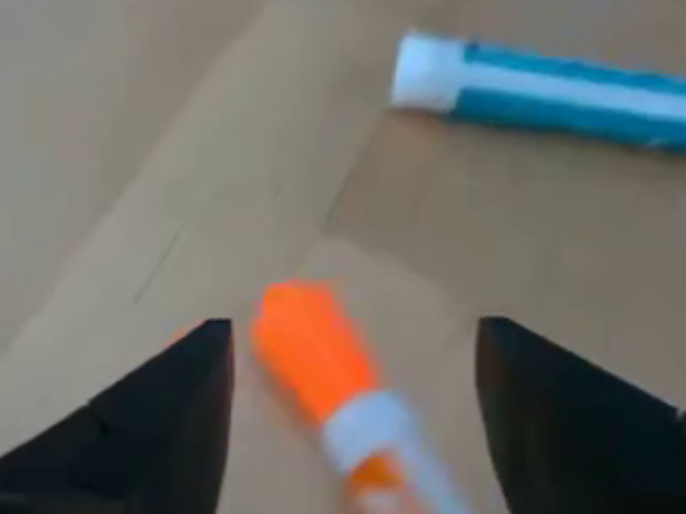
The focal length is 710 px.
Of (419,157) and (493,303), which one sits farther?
(419,157)

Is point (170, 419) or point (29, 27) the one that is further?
point (29, 27)

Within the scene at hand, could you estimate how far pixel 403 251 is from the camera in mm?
195

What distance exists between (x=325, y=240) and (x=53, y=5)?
130 mm

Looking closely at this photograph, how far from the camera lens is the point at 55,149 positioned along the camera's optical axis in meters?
0.20

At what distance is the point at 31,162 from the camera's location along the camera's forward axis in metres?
0.19

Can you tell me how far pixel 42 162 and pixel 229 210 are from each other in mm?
56

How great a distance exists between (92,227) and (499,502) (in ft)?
0.40

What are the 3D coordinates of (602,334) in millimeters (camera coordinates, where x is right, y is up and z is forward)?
(65, -20, 188)

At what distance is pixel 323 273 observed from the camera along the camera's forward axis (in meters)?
0.19

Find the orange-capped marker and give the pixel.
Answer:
(362, 441)

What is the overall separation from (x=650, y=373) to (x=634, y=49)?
0.415 feet

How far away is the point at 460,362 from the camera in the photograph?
179 millimetres

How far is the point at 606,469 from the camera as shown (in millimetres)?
73

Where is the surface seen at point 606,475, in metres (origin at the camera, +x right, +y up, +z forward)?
(0.026, -0.021, 0.073)

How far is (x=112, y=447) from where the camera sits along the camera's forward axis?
65 millimetres

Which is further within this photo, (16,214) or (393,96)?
(393,96)

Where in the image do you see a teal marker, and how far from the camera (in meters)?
[634,101], 0.204 meters

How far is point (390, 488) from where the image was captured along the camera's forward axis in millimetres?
140
